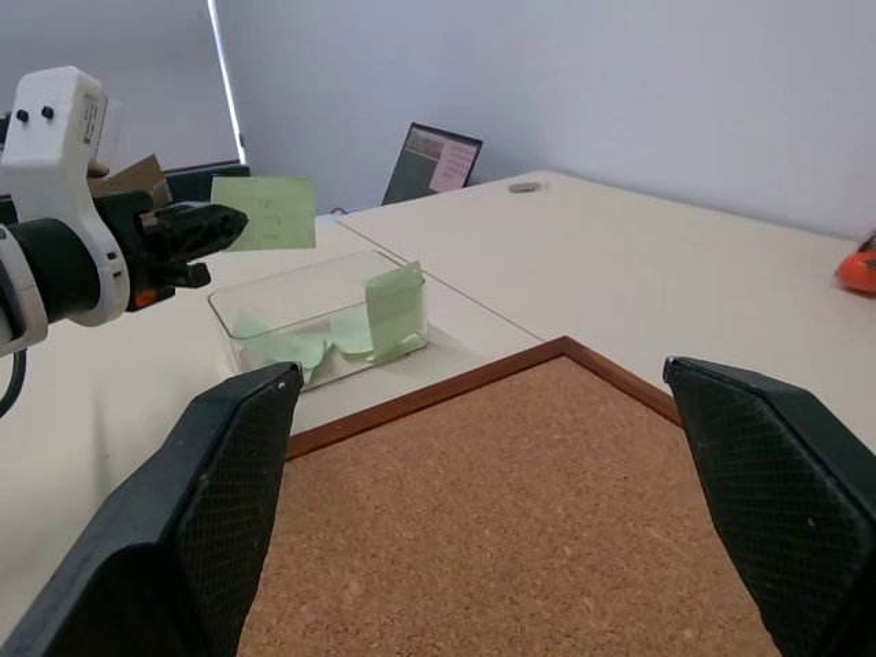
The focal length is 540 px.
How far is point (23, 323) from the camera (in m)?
0.230
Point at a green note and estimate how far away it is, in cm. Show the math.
Location: (278, 205)
Endpoints: (263, 177), (263, 249)
Size in the image = 249 − 177 = 72 px
Actual size ≈ 4.7 cm
Distance from the camera = focal length × actual size ÷ size in the image = 540 × 4.7 ÷ 72 = 35.2 cm
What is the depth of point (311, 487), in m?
0.287
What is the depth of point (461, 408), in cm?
34.0
